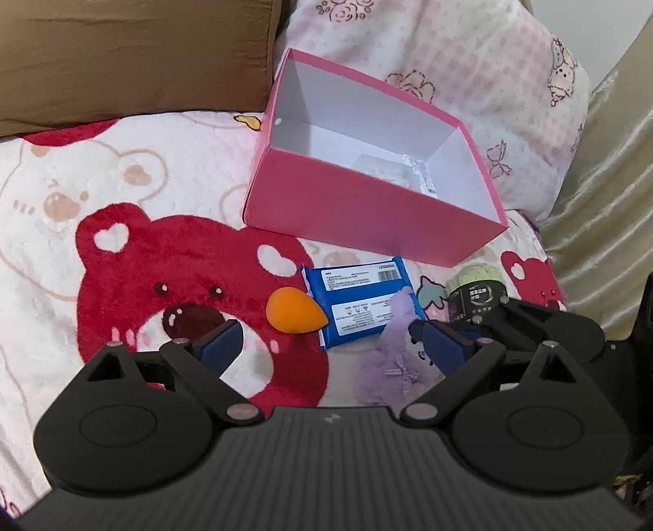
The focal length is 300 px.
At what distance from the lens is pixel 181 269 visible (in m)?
0.259

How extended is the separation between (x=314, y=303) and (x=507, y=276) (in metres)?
0.366

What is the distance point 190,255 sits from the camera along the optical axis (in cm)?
27.1

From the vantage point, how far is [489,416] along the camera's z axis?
0.055m

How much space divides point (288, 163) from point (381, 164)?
0.674 ft

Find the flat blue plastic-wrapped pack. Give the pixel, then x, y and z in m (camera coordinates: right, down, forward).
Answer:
(359, 302), at (0.031, 0.050, 0.306)

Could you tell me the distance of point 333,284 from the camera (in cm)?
30.7

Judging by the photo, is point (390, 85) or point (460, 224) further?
point (390, 85)

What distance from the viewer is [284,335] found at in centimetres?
27.2

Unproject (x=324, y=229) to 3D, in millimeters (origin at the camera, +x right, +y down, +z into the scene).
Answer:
(-5, -26, 322)

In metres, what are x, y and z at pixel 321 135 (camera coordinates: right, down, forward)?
(-0.012, -0.177, 0.436)

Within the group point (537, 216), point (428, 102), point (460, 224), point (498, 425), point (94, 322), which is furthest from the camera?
point (537, 216)

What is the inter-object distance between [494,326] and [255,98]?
0.398m

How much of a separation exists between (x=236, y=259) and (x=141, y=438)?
0.250 m

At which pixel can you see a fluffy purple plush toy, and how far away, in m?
(392, 364), 0.273 m

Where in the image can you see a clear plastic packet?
[392, 171]

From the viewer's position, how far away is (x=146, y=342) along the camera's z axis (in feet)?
0.703

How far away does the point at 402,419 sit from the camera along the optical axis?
6.1 centimetres

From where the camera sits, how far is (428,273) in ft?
1.272
